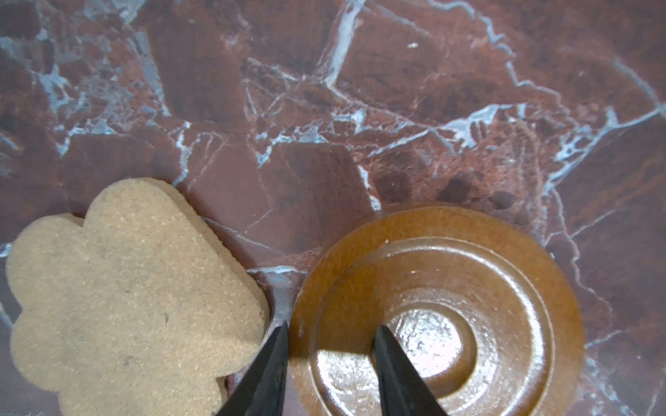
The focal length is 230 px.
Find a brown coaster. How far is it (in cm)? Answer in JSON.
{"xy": [438, 272], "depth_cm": 8.6}
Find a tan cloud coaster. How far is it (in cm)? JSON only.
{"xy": [142, 319], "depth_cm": 10.4}
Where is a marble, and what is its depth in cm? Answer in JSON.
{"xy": [308, 113], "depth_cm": 9.0}
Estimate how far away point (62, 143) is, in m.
0.101
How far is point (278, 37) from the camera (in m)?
0.087
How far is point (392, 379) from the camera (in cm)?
7.0
